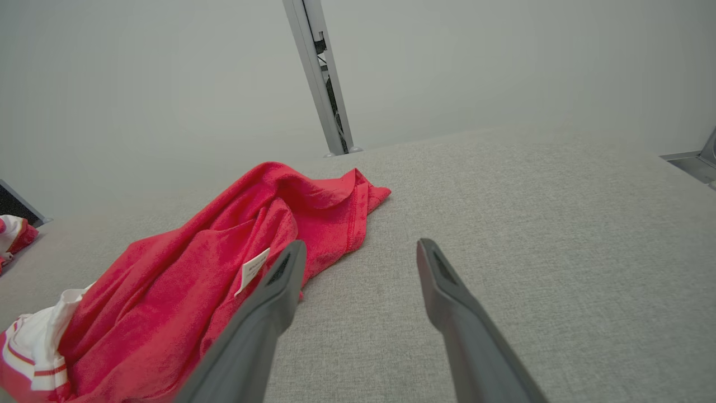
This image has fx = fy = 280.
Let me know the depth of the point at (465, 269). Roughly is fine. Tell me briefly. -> 0.22 metres.
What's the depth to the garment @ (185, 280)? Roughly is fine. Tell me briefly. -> Approximately 0.20 metres.
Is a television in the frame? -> no
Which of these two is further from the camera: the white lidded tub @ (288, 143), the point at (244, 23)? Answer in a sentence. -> I don't see a white lidded tub.
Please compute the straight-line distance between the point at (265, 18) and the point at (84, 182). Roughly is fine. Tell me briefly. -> ~0.70 metres
